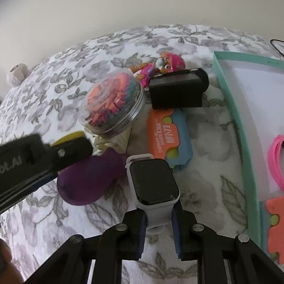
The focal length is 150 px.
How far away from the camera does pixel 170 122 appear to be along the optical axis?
0.482 ft

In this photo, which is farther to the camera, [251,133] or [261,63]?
[261,63]

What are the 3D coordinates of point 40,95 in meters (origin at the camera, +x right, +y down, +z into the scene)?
(-0.264, -0.128, 0.312)

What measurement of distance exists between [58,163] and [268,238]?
0.175m

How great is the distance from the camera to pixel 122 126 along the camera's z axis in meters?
0.124

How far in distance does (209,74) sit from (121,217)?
0.217 meters

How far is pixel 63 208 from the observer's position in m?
0.158

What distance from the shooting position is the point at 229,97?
0.139m

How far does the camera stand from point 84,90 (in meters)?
0.246

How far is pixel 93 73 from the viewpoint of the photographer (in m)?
0.266

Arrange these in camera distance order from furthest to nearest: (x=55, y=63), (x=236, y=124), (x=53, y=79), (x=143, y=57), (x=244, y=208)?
1. (x=55, y=63)
2. (x=53, y=79)
3. (x=143, y=57)
4. (x=236, y=124)
5. (x=244, y=208)

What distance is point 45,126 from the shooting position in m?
0.238

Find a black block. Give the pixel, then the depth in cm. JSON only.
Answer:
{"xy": [176, 92], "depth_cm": 13.4}

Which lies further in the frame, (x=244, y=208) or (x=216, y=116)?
(x=216, y=116)

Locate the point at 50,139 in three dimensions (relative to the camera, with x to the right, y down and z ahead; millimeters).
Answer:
(-154, -9, 218)

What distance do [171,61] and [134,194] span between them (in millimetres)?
168

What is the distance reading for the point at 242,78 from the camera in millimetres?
169

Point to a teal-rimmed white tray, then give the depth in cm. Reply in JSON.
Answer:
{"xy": [235, 119], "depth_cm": 13.1}

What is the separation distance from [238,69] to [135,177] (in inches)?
8.63
